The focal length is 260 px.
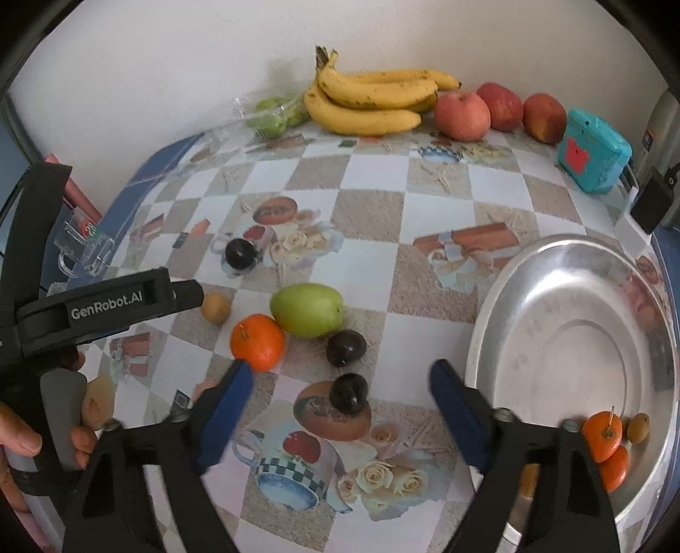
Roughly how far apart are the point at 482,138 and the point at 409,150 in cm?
11.1

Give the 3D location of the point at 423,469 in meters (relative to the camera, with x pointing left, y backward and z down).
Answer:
(-0.053, -0.130, 0.111)

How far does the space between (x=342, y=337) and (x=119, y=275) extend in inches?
14.44

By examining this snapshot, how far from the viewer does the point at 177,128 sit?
18.70 inches

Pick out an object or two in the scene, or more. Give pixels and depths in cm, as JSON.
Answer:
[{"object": "steel bowl", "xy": [552, 272], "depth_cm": 15.3}, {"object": "dark plum", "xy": [349, 394], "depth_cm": 14.3}]

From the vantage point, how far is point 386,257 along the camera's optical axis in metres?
0.21

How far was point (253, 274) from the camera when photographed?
229mm

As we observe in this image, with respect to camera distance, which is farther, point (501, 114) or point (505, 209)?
point (501, 114)

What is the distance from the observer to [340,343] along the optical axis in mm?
159

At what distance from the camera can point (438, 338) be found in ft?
0.55

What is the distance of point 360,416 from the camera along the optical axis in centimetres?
15.5

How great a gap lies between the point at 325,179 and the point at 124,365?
1.024 feet

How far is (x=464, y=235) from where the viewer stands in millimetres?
198

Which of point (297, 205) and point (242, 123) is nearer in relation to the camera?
point (297, 205)

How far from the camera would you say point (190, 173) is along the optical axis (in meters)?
0.36

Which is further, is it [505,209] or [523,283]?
[505,209]

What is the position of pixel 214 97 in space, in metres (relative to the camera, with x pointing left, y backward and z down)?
(0.268, -0.397, -0.420)

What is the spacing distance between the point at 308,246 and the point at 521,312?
0.18 metres
